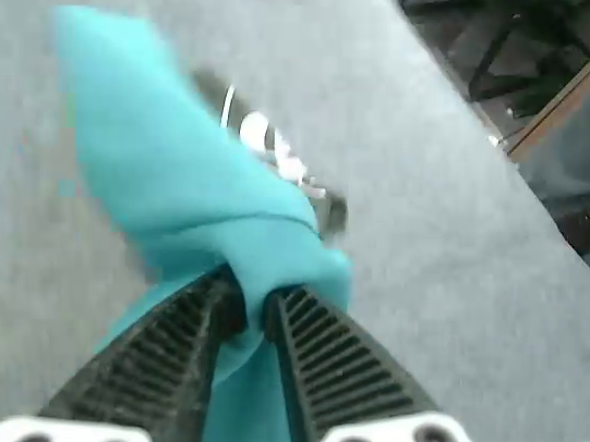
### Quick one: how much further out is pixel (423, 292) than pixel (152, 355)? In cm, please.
30.7 centimeters

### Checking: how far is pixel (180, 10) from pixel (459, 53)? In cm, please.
123.5 centimeters

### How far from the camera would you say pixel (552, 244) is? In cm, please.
46.4 centimeters

